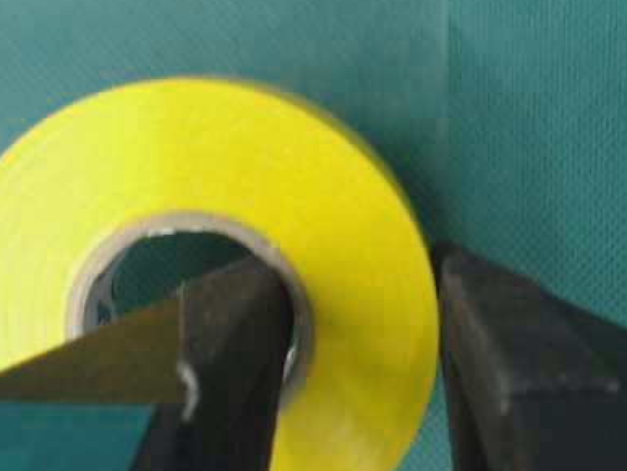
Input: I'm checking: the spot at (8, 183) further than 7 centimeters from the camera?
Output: yep
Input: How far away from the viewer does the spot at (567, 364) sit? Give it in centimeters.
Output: 9.8 centimeters
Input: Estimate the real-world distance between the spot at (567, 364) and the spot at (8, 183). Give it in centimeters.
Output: 7.5 centimeters
